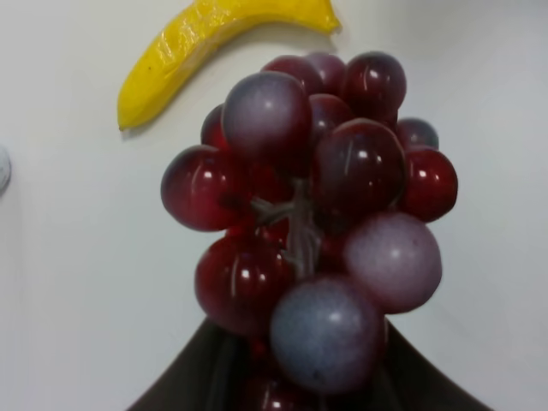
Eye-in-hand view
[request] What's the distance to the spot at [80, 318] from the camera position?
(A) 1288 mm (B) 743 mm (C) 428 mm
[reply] C
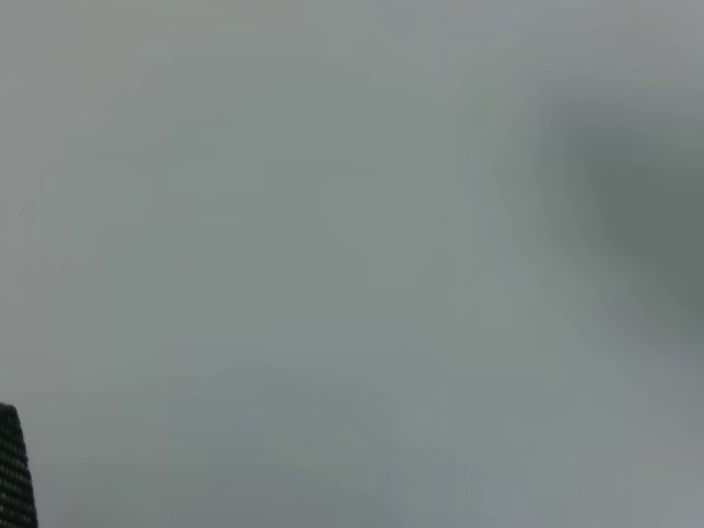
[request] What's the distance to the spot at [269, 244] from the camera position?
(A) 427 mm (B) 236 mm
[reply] A
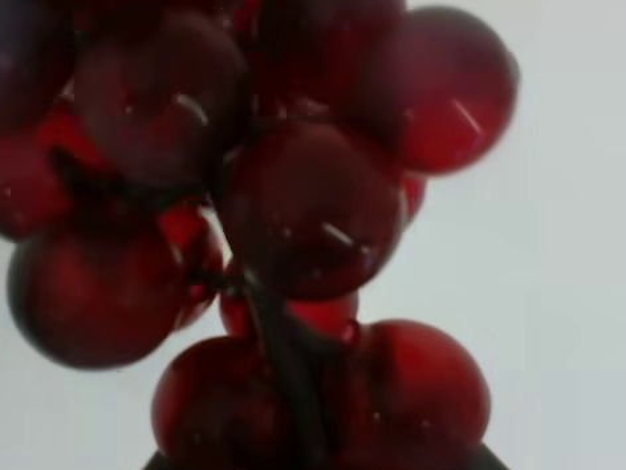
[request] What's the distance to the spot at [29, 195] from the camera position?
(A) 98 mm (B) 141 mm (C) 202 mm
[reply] A
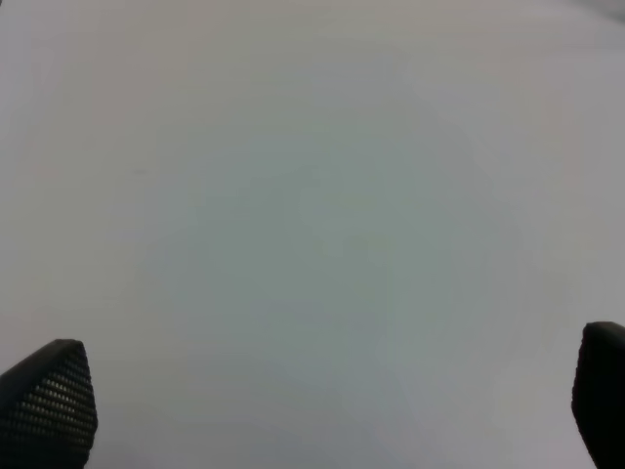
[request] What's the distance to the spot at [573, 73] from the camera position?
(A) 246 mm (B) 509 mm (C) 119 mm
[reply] B
